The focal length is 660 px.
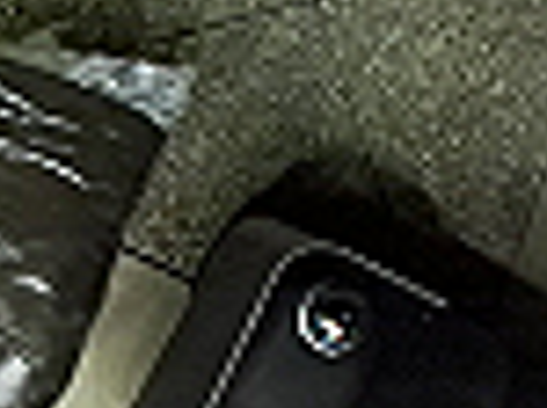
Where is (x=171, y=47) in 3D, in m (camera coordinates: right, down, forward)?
(-0.117, -0.179, 0.744)

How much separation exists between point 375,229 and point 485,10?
0.334 metres

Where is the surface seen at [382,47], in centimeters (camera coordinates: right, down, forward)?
(13.6, -19.7, 82.6)

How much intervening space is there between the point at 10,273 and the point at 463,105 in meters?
0.604

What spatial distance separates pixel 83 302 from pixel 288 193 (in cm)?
32.4

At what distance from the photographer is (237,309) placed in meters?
0.550

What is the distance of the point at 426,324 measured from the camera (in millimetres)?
594

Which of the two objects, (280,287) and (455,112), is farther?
(455,112)

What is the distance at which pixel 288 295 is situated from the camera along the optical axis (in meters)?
0.540

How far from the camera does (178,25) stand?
0.749 metres

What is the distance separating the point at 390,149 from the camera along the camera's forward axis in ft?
2.684

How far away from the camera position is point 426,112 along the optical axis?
838 millimetres

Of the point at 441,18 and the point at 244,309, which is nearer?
the point at 244,309

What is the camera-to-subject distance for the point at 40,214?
477 millimetres

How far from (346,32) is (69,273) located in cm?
48.1

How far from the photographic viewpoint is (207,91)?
75.5cm

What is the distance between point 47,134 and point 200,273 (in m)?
0.284

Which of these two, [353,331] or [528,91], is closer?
[353,331]

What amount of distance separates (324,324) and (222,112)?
31.1 centimetres

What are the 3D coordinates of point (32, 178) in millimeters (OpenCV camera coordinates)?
(-175, -19, 474)

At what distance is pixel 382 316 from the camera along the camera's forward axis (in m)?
0.567
